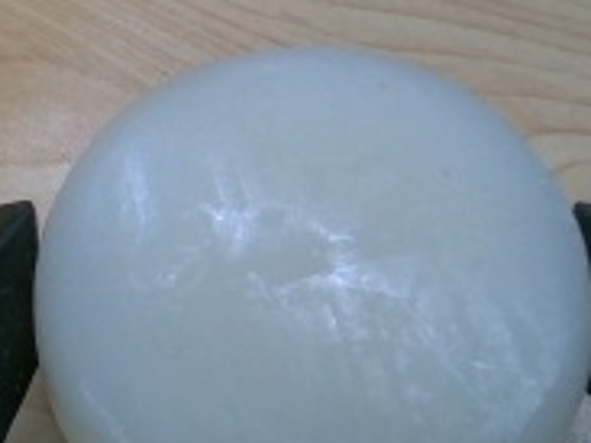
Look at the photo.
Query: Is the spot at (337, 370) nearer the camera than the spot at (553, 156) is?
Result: Yes
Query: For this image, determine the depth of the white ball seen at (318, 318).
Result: The depth is 69 mm.
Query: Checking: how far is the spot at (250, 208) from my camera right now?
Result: Around 73 mm.
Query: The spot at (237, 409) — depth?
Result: 66 mm, roughly.
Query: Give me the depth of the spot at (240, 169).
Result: About 75 mm.
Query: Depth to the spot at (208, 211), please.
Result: I'd estimate 73 mm.
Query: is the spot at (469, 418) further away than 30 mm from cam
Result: Yes
